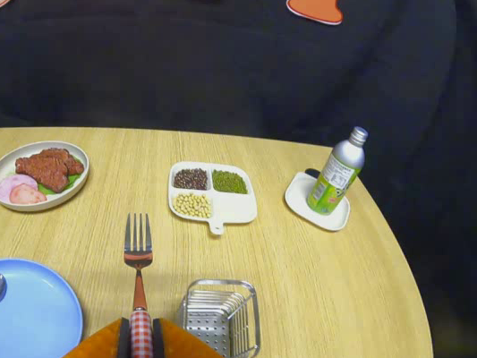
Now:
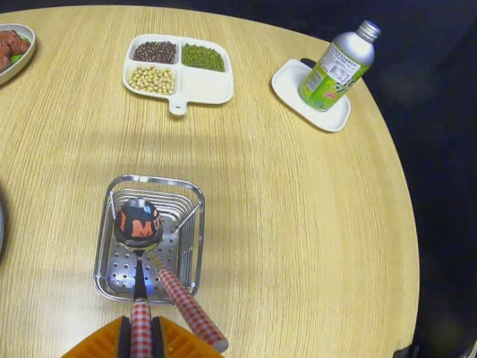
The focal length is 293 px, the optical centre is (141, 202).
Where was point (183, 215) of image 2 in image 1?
[230, 309]
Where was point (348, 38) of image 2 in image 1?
[343, 147]
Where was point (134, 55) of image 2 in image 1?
[174, 182]
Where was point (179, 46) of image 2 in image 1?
[209, 172]
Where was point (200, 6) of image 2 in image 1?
[216, 128]
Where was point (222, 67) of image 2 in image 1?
[245, 189]
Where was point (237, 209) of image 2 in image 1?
[271, 302]
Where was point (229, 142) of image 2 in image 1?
[258, 252]
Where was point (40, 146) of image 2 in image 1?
[107, 259]
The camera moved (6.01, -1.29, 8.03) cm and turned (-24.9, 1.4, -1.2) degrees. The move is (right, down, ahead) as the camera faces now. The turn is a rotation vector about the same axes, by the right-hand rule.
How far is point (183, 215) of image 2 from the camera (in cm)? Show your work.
Same point in image 1: (230, 309)
Lens distortion: too large to triangulate
Depth by eye ≈ 27.7 cm
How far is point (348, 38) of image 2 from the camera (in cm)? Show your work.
Same point in image 1: (343, 147)
Lens distortion: too large to triangulate
Depth by eye ≈ 22.1 cm
